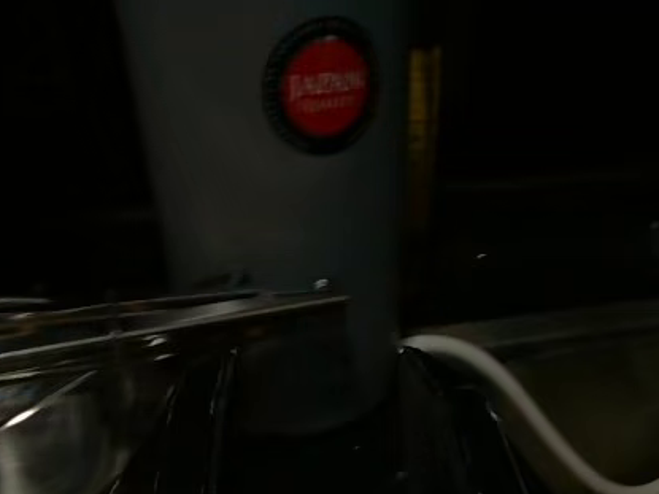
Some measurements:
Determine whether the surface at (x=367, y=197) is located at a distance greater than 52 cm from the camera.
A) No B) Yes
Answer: A) No
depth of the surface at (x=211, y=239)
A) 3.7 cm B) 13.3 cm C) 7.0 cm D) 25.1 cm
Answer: D) 25.1 cm
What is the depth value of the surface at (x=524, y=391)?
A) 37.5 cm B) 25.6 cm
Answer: A) 37.5 cm
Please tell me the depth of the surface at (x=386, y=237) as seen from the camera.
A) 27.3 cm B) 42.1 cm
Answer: A) 27.3 cm
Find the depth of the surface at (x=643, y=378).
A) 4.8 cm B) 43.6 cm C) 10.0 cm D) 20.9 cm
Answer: B) 43.6 cm
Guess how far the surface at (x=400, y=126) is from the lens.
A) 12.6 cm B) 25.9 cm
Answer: B) 25.9 cm
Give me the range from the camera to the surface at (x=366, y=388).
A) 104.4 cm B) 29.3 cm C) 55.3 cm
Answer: B) 29.3 cm
